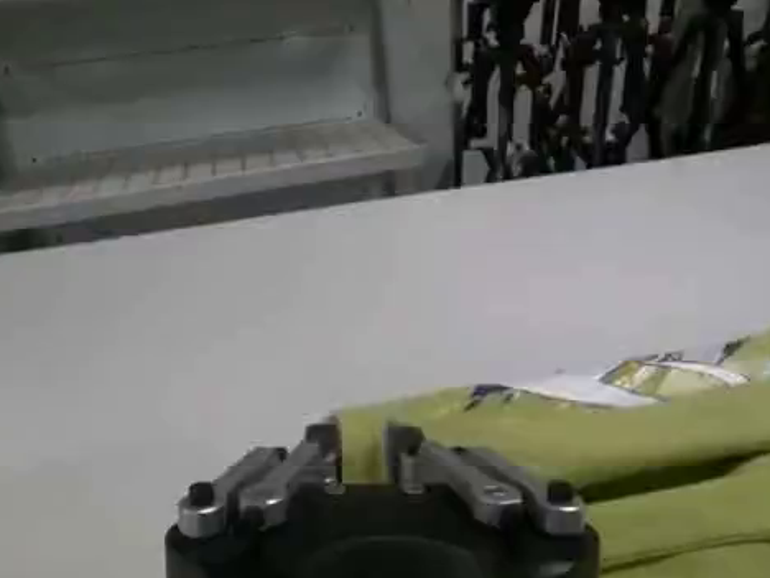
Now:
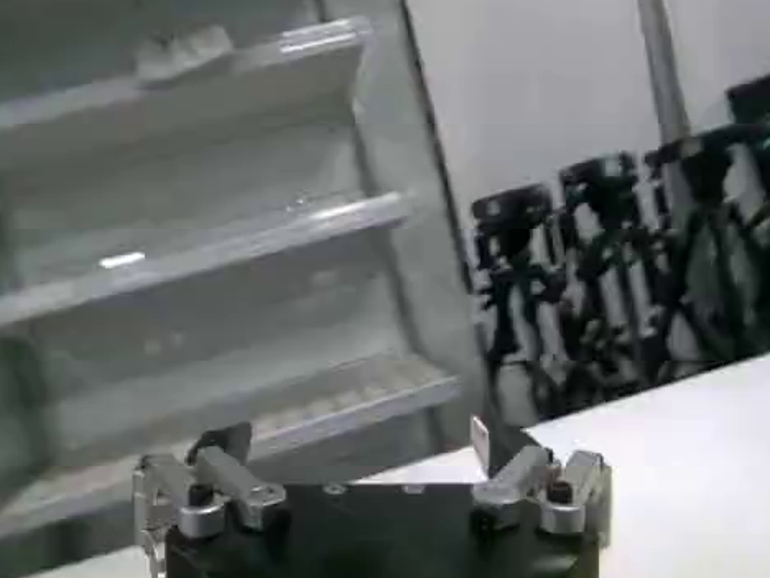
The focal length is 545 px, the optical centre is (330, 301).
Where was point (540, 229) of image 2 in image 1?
[541, 4]
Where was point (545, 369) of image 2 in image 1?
[506, 157]
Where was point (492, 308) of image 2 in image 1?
[469, 87]
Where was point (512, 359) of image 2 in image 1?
[477, 145]
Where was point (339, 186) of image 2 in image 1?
out of view
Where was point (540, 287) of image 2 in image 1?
[521, 70]
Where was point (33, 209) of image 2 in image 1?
out of view
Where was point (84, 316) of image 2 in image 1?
[33, 24]
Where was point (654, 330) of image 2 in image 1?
[615, 137]
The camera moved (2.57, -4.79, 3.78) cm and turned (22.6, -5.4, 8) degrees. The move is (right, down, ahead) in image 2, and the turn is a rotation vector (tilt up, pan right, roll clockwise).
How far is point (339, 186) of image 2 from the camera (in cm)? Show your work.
Match in image 1: out of view, so can't triangulate
Depth ≈ 138.5 cm
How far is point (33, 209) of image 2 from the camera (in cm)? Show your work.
Match in image 1: out of view, so can't triangulate
Depth ≈ 128.3 cm
